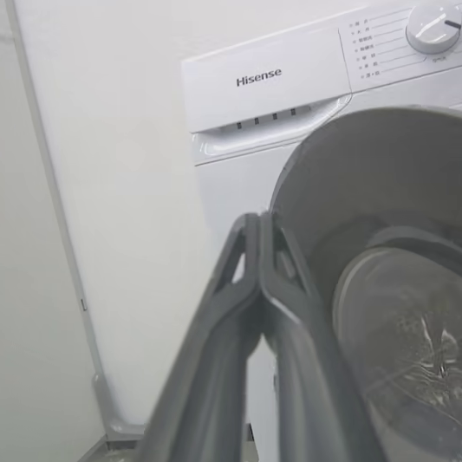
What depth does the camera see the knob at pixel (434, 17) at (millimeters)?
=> 457 mm
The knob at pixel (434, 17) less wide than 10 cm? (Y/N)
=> Y
